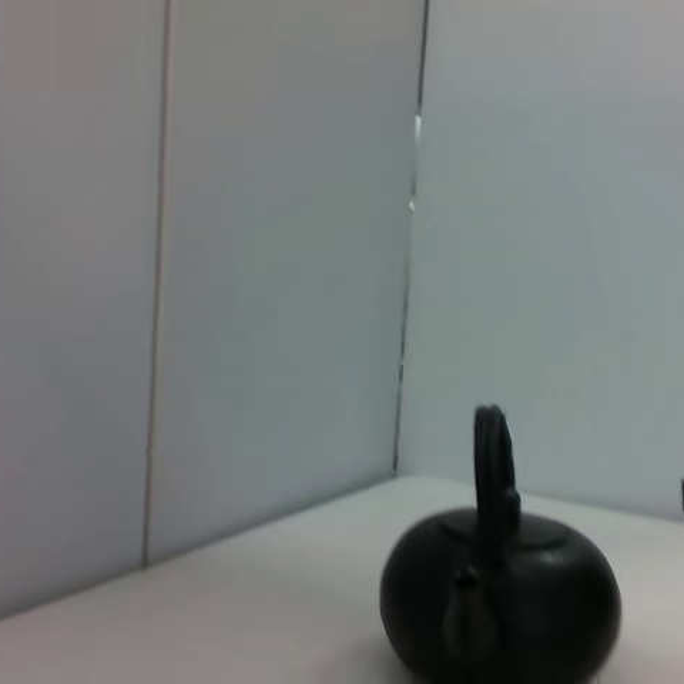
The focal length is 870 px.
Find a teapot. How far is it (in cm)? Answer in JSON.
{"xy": [500, 597], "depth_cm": 42.9}
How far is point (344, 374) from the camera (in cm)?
86.7
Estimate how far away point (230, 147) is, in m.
0.68
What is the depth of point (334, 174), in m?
0.81
